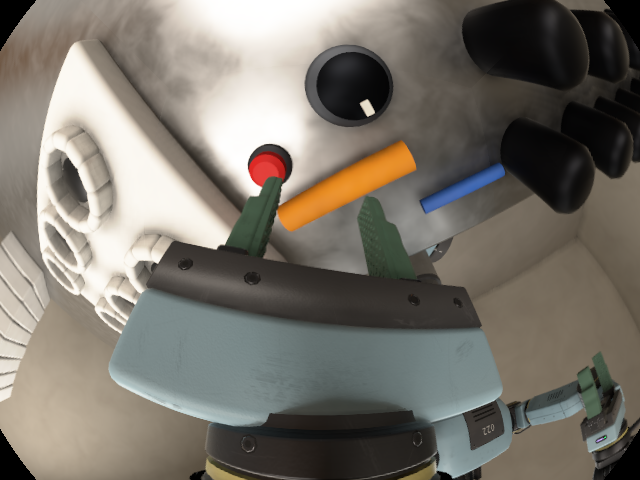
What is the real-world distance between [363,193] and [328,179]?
40mm

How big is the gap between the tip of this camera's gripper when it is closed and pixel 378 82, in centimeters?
11.5

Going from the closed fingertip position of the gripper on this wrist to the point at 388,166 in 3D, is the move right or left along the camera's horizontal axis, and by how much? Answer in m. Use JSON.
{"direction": "right", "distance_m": 0.067}

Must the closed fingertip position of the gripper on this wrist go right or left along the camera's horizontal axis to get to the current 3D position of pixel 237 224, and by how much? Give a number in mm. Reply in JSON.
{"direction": "left", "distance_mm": 38}

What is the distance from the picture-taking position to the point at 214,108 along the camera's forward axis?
7.75 inches

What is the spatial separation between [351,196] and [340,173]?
0.027m

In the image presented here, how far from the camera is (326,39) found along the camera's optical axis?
0.508ft

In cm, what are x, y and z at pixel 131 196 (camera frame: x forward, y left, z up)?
(20.2, 23.0, 5.3)

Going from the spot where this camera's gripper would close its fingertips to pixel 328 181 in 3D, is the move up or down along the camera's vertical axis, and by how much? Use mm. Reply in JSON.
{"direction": "up", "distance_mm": 34}

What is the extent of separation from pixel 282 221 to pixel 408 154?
0.509 feet

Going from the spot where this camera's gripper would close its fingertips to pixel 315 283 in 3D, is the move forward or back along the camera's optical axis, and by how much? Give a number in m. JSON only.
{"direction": "back", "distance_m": 0.087}

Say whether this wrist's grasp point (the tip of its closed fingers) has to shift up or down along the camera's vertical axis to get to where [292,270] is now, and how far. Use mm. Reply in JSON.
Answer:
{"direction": "down", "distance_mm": 37}

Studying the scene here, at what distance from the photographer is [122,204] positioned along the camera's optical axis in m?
0.208

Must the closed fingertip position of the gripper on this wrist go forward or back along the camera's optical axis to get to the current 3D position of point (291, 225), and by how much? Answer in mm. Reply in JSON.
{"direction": "forward", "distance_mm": 106}

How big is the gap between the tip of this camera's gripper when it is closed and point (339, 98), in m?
0.093

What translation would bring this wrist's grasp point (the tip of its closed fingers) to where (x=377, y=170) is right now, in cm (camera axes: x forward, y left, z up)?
(6.2, -5.6, 4.2)

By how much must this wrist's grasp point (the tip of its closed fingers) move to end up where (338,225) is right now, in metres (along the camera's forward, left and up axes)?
(0.149, -0.024, -0.009)

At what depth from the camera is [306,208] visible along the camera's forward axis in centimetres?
24.2

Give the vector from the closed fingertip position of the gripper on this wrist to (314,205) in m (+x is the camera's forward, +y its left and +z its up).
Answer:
(0.089, 0.007, 0.009)

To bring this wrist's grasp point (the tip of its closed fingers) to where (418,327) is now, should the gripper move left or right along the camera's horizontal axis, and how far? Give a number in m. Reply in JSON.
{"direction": "right", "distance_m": 0.028}
